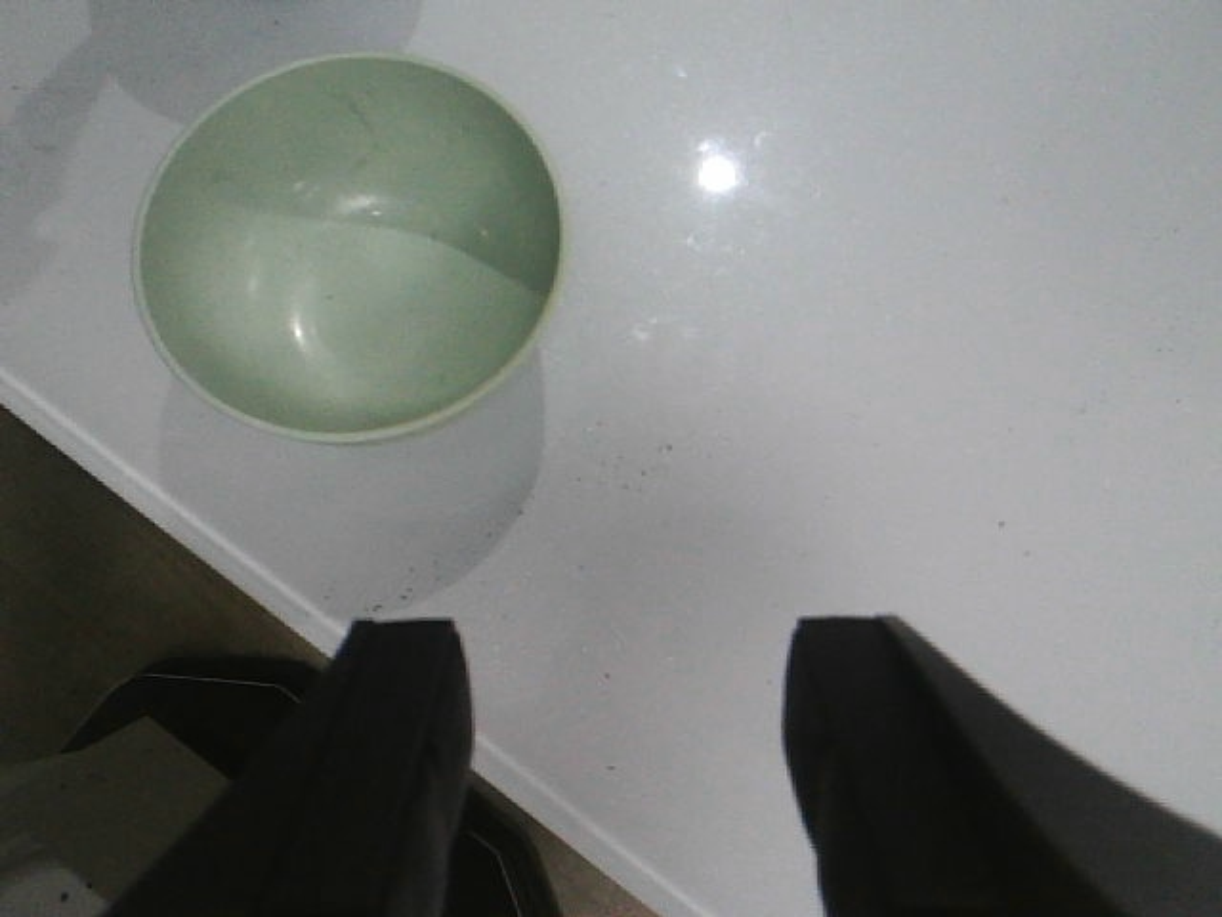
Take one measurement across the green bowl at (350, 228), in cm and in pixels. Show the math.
True span ≈ 12.6 cm
Edges: (136, 248), (558, 248)
Span in pixels = 558 - 136 = 422 px
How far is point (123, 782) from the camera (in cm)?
78.3
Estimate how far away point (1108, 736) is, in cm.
31.2
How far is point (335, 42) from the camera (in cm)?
38.4
